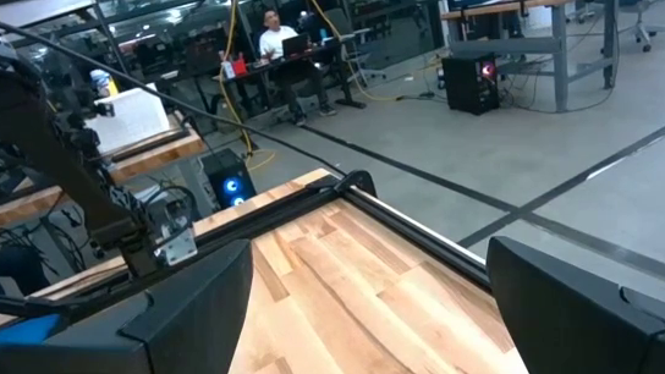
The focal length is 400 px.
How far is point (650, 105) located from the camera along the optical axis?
2706 millimetres

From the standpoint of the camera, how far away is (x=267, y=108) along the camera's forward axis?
16.203 ft

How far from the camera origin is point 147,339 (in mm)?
57

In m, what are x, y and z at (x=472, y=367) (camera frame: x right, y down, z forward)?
(0.135, 0.174, 0.376)

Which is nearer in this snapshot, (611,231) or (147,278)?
(147,278)

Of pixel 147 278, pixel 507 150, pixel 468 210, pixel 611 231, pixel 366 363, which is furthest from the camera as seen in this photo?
pixel 507 150

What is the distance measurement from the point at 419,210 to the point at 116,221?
1.933 m

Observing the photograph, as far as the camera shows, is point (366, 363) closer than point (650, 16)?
Yes

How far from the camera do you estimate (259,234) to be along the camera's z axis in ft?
2.419

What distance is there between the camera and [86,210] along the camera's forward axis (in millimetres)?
563

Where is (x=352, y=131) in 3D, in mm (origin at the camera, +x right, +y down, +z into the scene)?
(205, -559, 4044)

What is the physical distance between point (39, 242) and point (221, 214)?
137.9 cm

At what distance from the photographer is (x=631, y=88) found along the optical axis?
304.8 centimetres

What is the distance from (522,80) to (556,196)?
1.807 meters

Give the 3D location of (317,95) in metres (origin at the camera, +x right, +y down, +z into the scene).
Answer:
(-0.183, -1.096, 4.847)

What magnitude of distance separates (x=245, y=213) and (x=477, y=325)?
52.7cm

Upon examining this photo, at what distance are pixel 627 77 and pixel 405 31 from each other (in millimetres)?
2571

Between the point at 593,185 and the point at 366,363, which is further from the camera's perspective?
the point at 593,185

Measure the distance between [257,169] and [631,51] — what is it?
3.777 meters

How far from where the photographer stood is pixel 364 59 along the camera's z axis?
497.6 cm

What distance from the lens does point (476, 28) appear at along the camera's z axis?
3.509 metres

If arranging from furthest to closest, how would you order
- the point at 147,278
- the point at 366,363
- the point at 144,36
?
the point at 144,36 > the point at 147,278 > the point at 366,363

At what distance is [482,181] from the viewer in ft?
8.033
